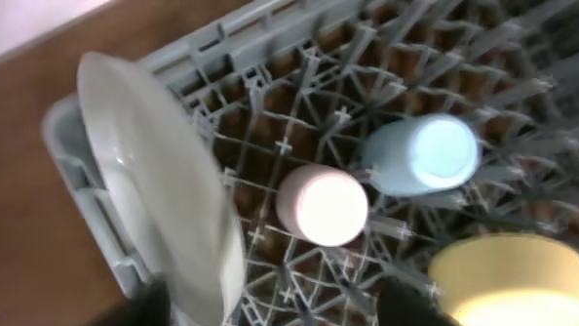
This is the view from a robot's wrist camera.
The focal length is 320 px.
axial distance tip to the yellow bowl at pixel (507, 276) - 11.3 cm.
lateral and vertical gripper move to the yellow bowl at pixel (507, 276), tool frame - Right by 17.9 cm, down by 9.7 cm.
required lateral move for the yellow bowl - Right.
